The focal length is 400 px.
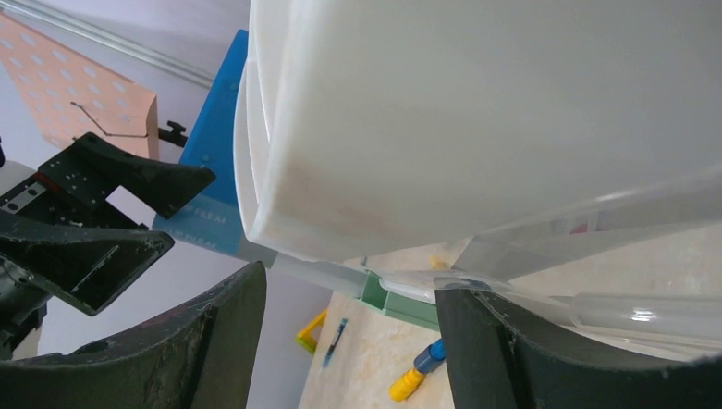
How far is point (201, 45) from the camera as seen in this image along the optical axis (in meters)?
0.886

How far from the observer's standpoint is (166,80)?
0.951 m

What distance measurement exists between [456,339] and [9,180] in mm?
355

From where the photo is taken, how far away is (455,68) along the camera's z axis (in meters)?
0.071

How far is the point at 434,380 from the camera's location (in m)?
0.414

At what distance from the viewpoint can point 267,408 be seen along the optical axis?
3.067 feet

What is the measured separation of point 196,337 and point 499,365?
0.063 m

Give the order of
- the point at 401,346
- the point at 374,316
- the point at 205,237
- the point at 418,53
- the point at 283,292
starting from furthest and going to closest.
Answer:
the point at 283,292, the point at 374,316, the point at 401,346, the point at 205,237, the point at 418,53

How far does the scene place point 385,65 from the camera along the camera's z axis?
0.072 m

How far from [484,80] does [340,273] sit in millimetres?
401

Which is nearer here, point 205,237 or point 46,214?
point 46,214

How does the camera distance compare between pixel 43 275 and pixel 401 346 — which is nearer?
pixel 43 275

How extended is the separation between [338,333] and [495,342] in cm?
74.1

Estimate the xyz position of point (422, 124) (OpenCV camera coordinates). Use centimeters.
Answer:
(1.2, -1.6, 8.0)

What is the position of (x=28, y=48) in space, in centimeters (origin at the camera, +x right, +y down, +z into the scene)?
(-48.9, -22.9, 58.6)

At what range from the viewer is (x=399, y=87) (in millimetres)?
75

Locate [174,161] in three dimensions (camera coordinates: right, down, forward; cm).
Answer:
(-35.6, -8.2, 76.0)

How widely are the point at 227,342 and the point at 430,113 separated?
0.245 feet

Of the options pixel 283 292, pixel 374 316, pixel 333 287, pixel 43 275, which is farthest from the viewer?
pixel 283 292

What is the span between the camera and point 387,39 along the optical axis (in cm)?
6.9

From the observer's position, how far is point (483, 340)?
3.60 inches

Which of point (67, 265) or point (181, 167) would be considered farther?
point (181, 167)

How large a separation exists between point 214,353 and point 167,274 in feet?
2.996
